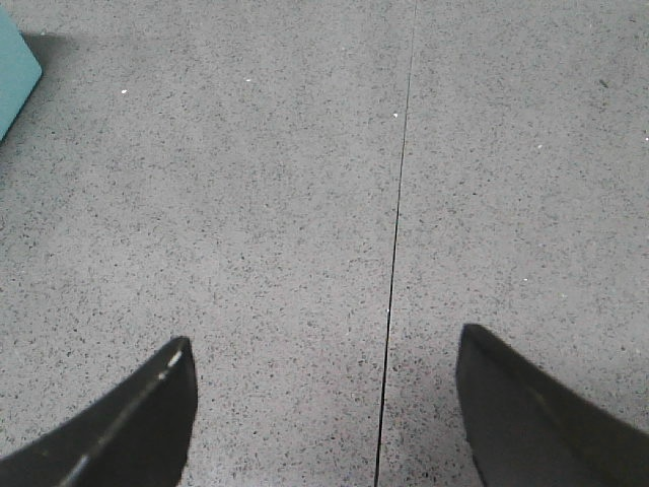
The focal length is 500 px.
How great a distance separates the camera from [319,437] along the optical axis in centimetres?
32.9

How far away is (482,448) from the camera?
10.2 centimetres

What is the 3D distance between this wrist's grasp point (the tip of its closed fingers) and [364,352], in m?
0.243

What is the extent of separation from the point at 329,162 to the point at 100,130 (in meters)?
0.221

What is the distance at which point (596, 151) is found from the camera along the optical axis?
0.411 m

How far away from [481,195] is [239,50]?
11.08 inches

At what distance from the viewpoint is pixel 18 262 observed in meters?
0.414

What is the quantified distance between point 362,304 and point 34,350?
9.71 inches

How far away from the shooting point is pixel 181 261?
0.400 m

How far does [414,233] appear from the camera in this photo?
0.392 metres

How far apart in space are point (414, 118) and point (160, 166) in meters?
0.230

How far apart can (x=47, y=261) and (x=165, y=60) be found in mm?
231

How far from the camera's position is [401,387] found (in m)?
0.339

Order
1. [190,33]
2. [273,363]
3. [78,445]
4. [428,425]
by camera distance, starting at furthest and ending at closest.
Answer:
[190,33]
[273,363]
[428,425]
[78,445]

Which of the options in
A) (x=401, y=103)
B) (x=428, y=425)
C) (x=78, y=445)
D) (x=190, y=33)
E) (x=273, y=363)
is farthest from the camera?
(x=190, y=33)

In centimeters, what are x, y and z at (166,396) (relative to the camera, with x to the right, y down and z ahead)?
(-2.9, 3.1, 9.4)

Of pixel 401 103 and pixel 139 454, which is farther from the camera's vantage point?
pixel 401 103

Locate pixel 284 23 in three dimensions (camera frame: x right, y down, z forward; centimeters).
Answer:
(-3.8, -21.5, 52.0)

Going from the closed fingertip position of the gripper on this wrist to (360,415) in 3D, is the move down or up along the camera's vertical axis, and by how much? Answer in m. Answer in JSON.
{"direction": "down", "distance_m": 0.090}

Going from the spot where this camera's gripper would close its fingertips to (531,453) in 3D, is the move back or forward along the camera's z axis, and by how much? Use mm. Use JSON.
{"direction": "back", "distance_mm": 36}

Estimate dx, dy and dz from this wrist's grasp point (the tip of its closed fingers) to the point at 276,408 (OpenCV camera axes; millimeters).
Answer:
(-34, 88, 224)

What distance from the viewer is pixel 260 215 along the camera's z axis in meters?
0.413

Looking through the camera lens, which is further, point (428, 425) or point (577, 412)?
point (428, 425)

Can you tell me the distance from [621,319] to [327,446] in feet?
0.716

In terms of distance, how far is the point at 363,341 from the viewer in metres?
0.356

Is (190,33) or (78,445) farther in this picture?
(190,33)

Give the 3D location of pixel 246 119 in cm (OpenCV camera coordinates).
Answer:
(-6.9, -10.5, 46.4)
